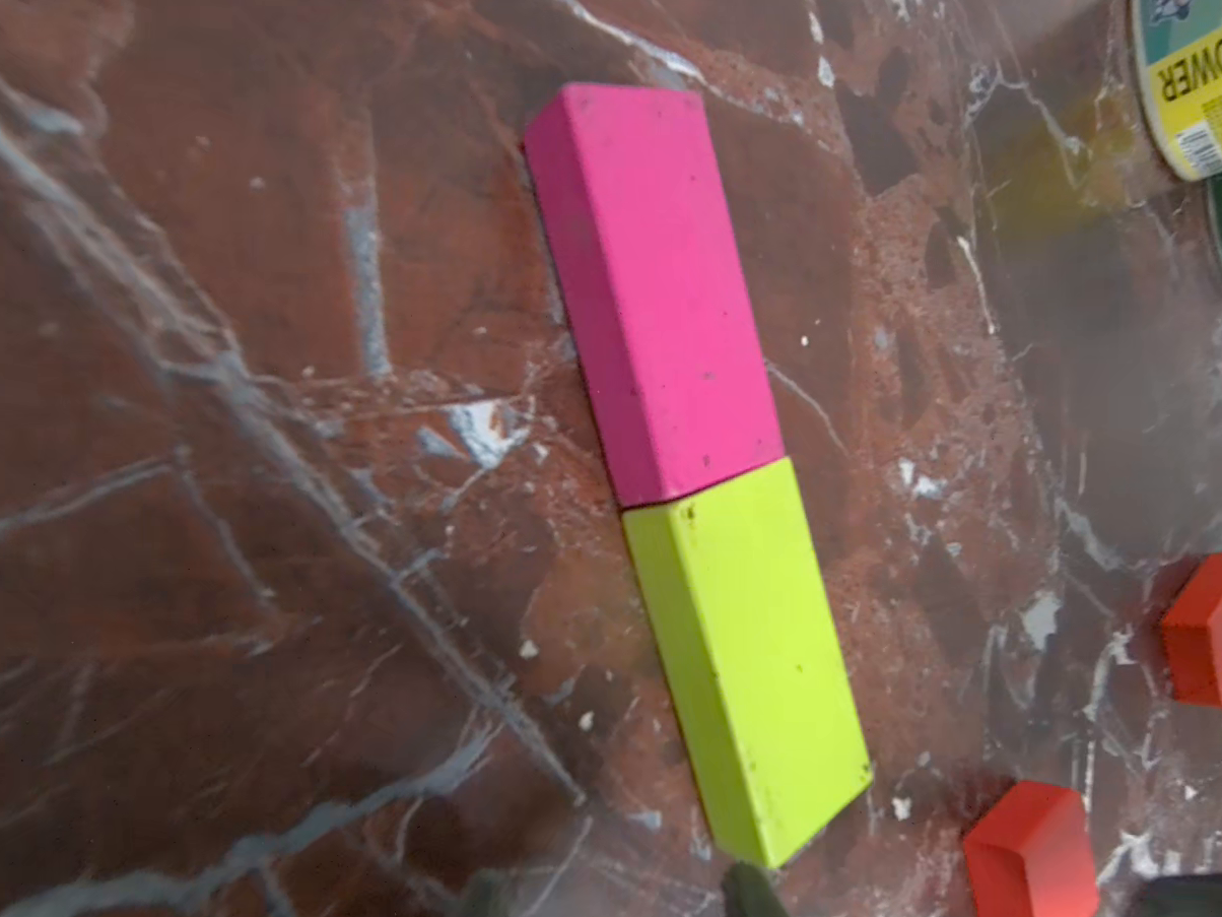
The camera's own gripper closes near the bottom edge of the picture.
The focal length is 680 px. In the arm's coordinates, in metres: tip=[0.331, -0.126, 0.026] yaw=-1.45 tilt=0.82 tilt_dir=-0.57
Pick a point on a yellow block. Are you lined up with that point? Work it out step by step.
Yellow block: at (727, 566)
Going straight down, the gripper lands at: (563, 869)
Gap right in the image ≈ 0.021 m
Gap up in the image ≈ 0.045 m
Image right, in the arm's axes = (cos(yaw), sin(yaw)) = (cos(-1.45), sin(-1.45)) = (0.121, -0.993)
Image up, in the arm's axes = (-sin(yaw), cos(yaw)) = (0.993, 0.121)
Move = gap right * image right + gap up * image up = 0.021 * (0.121, -0.993) + 0.045 * (0.993, 0.121) = (0.047, -0.015) m
New position = tip + move = (0.331, -0.126) + (0.047, -0.015) = (0.378, -0.141) m
Distance to move = sqrt(0.047^2 + (-0.015)^2) = 0.049 m
Lined up (within 0.02 m)? 0.049 >= 0.02, so no
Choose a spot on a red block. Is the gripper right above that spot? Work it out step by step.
Red block: at (1031, 866)
Going straight down, the gripper lands at: (563, 869)
Gap right in the image ≈ 0.115 m
Gap up in the image ≈ -0.017 m
Image right, in the arm's axes = (cos(yaw), sin(yaw)) = (cos(-1.45), sin(-1.45)) = (0.121, -0.993)
Image up, in the arm's axes = (-sin(yaw), cos(yaw)) = (0.993, 0.121)
Move = gap right * image right + gap up * image up = 0.115 * (0.121, -0.993) + (-0.017) * (0.993, 0.121) = (-0.003, -0.116) m
New position = tip + move = (0.331, -0.126) + (-0.003, -0.116) = (0.328, -0.242) m
Distance to move = sqrt((-0.003)^2 + (-0.116)^2) = 0.116 m
Lined up (within 0.02 m)? 0.116 >= 0.02, so no
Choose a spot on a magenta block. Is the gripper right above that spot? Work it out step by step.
Magenta block: at (618, 143)
Going straight down, the gripper lands at: (563, 869)
Gap right in the image ≈ -0.001 m
Gap up in the image ≈ 0.105 m
Image right, in the arm's axes = (cos(yaw), sin(yaw)) = (cos(-1.45), sin(-1.45)) = (0.121, -0.993)
Image up, in the arm's axes = (-sin(yaw), cos(yaw)) = (0.993, 0.121)
Move = gap right * image right + gap up * image up = -0.001 * (0.121, -0.993) + 0.105 * (0.993, 0.121) = (0.104, 0.014) m
New position = tip + move = (0.331, -0.126) + (0.104, 0.014) = (0.435, -0.112) m
Distance to move = sqrt(0.104^2 + 0.014^2) = 0.105 m
Lined up (within 0.02 m)? 0.105 >= 0.02, so no
